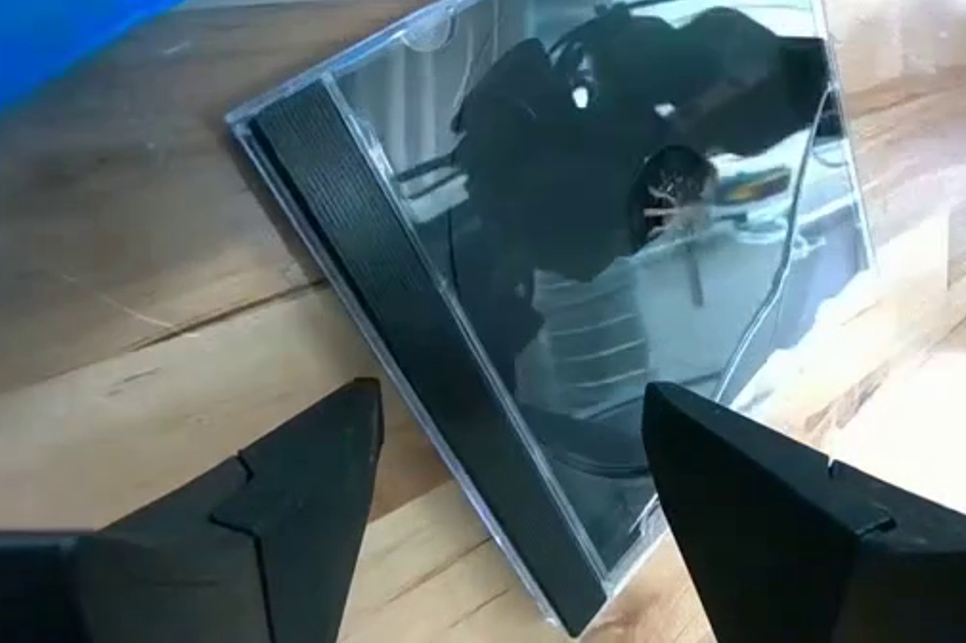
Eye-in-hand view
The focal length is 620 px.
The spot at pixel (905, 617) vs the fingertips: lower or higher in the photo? Lower
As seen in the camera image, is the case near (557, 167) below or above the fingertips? Above
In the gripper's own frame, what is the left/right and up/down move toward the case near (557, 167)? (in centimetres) Right 0.8 cm and up 3.9 cm
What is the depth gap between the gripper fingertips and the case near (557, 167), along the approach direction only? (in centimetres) About 2.8 cm
